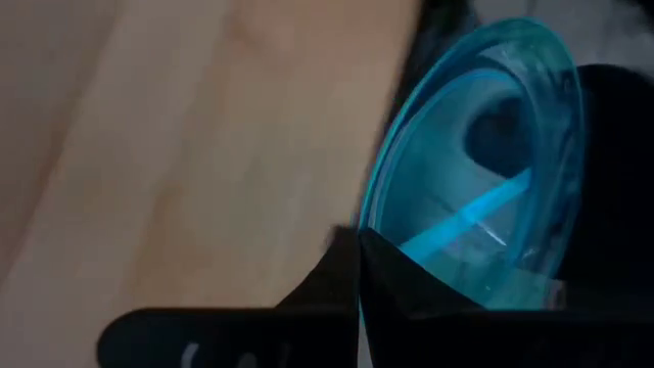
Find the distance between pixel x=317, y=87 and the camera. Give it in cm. Pixel x=317, y=87 has a depth from the camera of 25.5 cm.
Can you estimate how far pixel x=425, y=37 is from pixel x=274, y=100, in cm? In the real scene, pixel x=274, y=100 and pixel x=425, y=37 are separated by 18.1 cm, point to point.
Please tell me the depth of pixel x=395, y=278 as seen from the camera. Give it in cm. The distance between the lens and pixel x=395, y=278 is 7.0 cm.
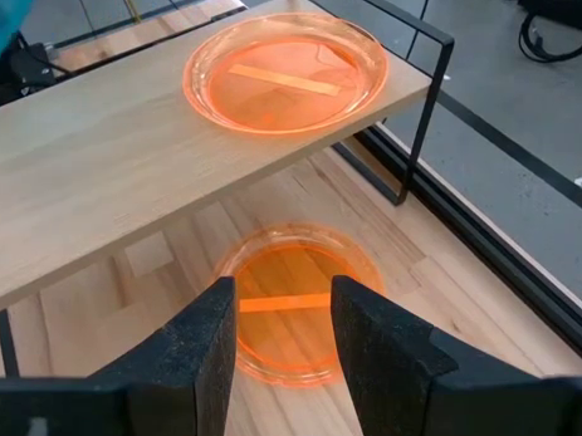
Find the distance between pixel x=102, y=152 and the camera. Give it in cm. Pixel x=102, y=152 has a depth from the camera of 29.2 cm.
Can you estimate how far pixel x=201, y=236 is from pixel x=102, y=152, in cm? In the real scene, pixel x=102, y=152 and pixel x=201, y=236 are separated by 15.1 cm, point to point.
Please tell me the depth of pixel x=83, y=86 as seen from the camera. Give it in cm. The distance between the lens and pixel x=83, y=86 is 34.5 cm.
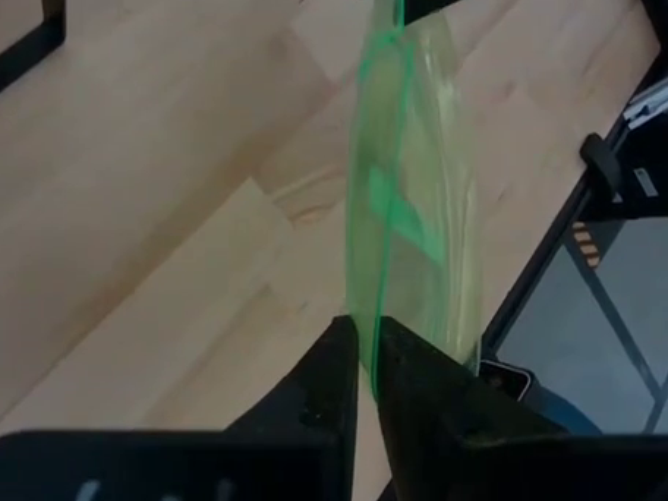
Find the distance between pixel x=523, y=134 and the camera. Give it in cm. Pixel x=523, y=134 has a depth from the camera of 38.1 cm.
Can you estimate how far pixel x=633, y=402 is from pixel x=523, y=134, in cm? In the real scene, pixel x=523, y=134 and pixel x=633, y=402 are separated by 219.0 cm, point to point.
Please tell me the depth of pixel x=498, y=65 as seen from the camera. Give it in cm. The distance between the lens and pixel x=498, y=65 is 36.6 cm.
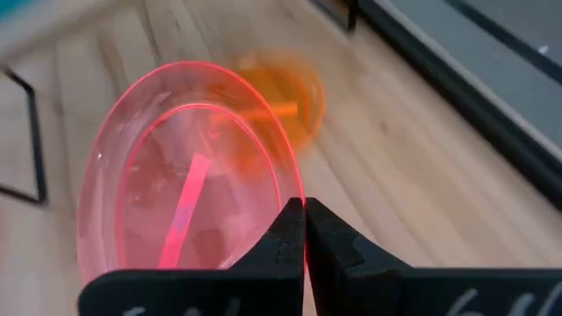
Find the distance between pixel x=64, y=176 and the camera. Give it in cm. Pixel x=64, y=176 has a depth from the camera of 32.0 cm.
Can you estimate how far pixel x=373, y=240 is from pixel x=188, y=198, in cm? In the real scene, pixel x=188, y=198 and pixel x=373, y=240 are separated by 16.8 cm, point to point.
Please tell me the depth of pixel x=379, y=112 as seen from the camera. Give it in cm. The distance between the lens and pixel x=379, y=112 is 28.5 cm.
